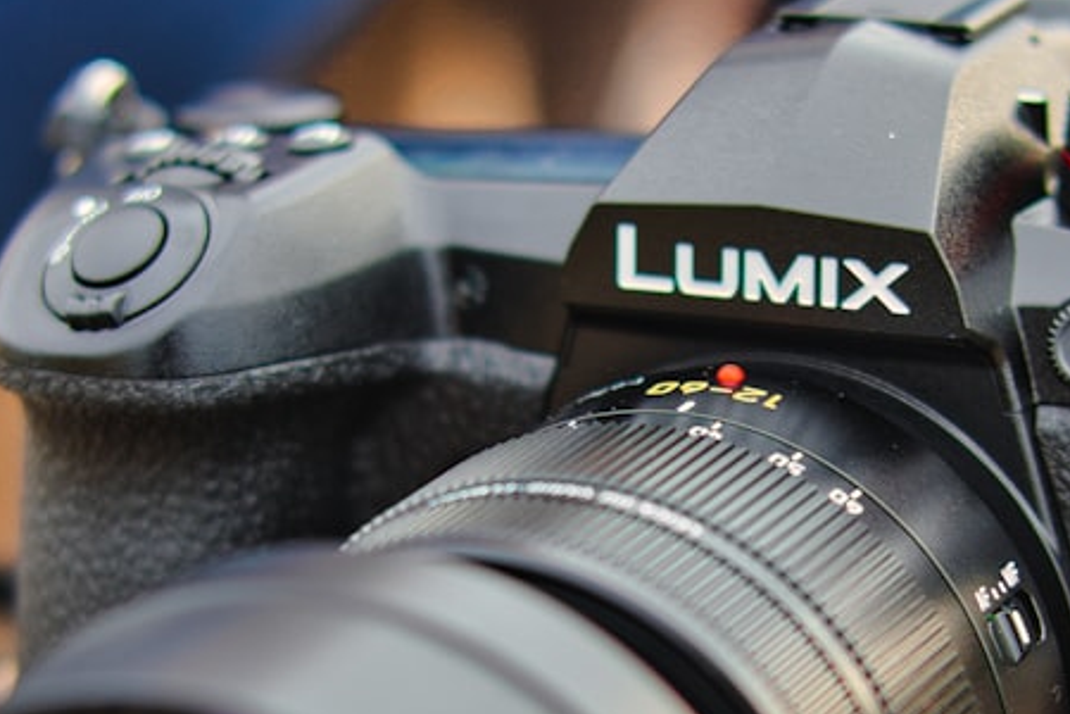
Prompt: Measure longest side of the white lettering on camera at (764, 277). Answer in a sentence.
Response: My estimate is 0.028 metres.

